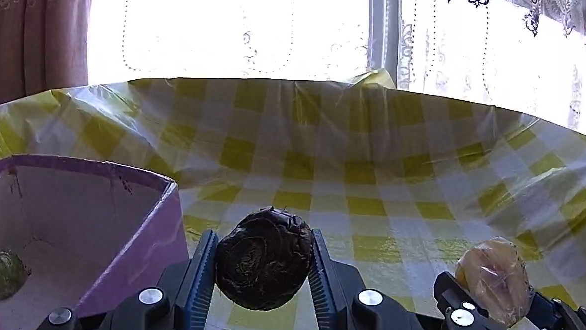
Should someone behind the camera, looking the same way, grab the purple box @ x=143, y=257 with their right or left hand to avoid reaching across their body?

left

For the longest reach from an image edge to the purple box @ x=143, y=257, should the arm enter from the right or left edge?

right

